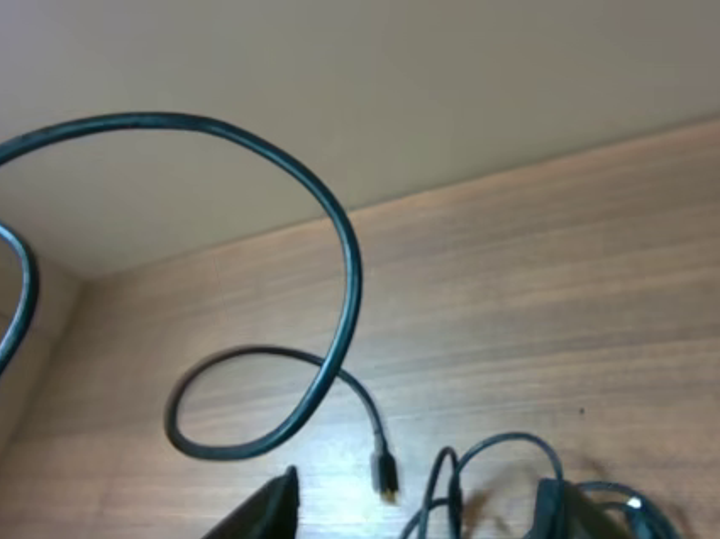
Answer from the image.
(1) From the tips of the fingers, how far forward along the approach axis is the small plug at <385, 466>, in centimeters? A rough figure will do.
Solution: Approx. 32 centimeters
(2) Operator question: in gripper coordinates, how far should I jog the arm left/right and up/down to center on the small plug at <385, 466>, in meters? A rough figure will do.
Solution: Left 0.04 meters, then down 0.27 meters
